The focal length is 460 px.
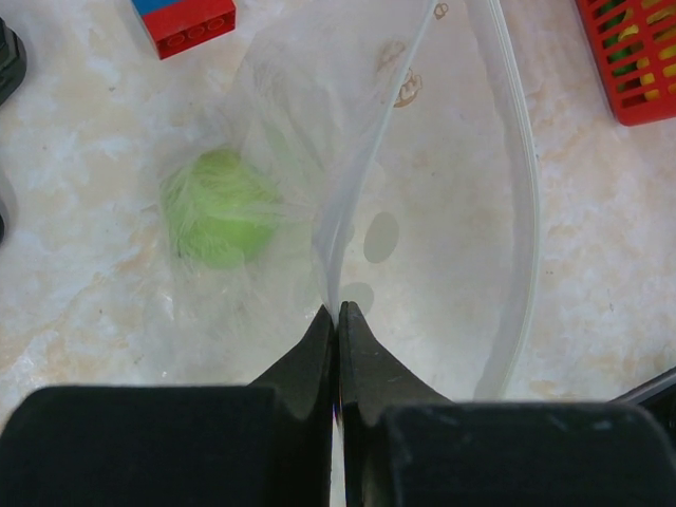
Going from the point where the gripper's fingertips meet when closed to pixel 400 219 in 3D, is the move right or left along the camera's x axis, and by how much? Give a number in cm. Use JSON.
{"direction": "right", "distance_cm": 5.3}

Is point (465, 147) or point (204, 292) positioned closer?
point (204, 292)

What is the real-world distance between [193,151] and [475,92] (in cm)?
25.1

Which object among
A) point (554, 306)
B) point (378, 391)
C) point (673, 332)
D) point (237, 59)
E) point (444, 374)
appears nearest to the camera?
point (378, 391)

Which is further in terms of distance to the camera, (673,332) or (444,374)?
(673,332)

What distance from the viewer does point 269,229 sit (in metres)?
0.345

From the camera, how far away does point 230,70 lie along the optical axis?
0.359 m

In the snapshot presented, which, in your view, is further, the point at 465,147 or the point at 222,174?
the point at 465,147

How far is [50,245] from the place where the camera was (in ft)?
1.068

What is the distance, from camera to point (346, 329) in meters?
0.117

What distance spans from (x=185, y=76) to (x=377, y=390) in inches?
13.33

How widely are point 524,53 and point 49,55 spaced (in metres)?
0.397

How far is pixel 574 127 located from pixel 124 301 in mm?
426

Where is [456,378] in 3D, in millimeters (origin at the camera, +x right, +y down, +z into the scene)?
(104, 110, 399)

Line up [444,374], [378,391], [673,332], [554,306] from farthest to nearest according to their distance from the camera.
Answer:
[673,332] → [554,306] → [444,374] → [378,391]

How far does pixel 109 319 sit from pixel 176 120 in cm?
15.7

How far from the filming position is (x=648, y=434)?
3.2 centimetres

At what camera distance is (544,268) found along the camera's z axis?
42.2 centimetres

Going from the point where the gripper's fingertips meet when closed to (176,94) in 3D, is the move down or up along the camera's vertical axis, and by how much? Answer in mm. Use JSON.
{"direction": "up", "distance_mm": 141}

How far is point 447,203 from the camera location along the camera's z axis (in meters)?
0.400

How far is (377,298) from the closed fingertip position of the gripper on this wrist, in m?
0.237

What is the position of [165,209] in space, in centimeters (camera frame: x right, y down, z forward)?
(-13.0, -3.3, 34.5)

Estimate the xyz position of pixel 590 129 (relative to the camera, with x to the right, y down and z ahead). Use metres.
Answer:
(0.245, -0.120, 0.437)

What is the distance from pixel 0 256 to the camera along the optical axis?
0.318 m

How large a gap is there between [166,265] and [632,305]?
17.07 inches

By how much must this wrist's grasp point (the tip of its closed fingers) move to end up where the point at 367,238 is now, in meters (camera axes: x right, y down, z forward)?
(0.024, -0.032, 0.233)

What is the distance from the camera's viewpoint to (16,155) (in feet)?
1.055
